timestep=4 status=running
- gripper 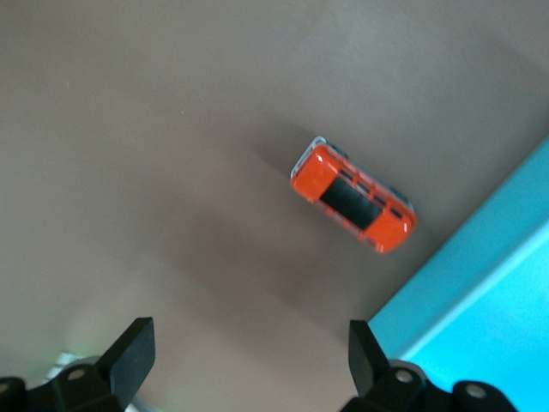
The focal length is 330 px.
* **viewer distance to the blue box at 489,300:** 13.6 inches.
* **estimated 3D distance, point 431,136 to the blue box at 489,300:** 7.4 inches.
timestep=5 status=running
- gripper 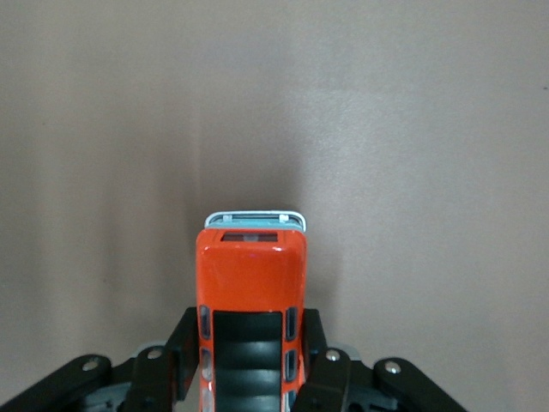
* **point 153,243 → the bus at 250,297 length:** 3.0 inches.
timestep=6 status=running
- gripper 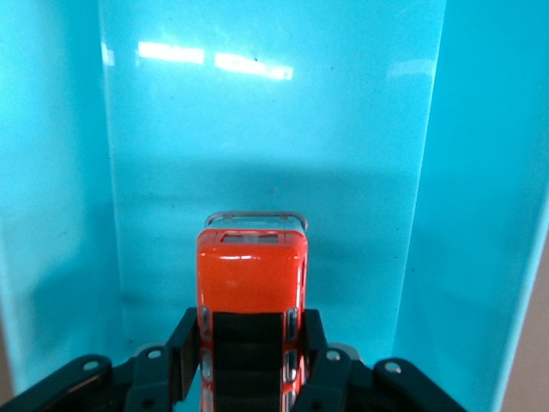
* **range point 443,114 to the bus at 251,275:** 6.6 inches.
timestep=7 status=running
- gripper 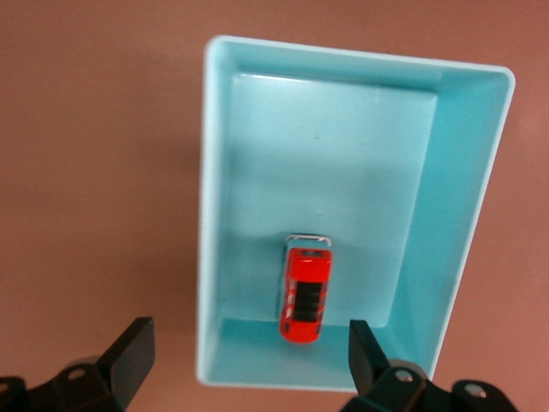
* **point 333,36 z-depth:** 13.3 inches.
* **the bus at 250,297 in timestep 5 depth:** 5.2 inches.
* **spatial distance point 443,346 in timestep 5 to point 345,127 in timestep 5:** 5.5 inches.
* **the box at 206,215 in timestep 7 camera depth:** 11.7 inches.
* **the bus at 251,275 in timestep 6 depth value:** 5.2 inches.
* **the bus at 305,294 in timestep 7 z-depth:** 13.7 inches.
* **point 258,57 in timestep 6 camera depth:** 8.3 inches.
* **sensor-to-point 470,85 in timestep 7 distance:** 11.9 inches.
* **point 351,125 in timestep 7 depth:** 14.3 inches.
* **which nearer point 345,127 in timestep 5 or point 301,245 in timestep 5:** Point 301,245 in timestep 5.
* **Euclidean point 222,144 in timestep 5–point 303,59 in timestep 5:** 2.4 inches.
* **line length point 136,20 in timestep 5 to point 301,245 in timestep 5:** 5.5 inches.
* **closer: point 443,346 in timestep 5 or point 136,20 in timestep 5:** Point 136,20 in timestep 5.
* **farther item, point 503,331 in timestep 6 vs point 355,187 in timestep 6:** Point 355,187 in timestep 6.
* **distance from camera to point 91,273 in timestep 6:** 8.1 inches.
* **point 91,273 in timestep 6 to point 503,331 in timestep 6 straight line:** 9.3 inches.
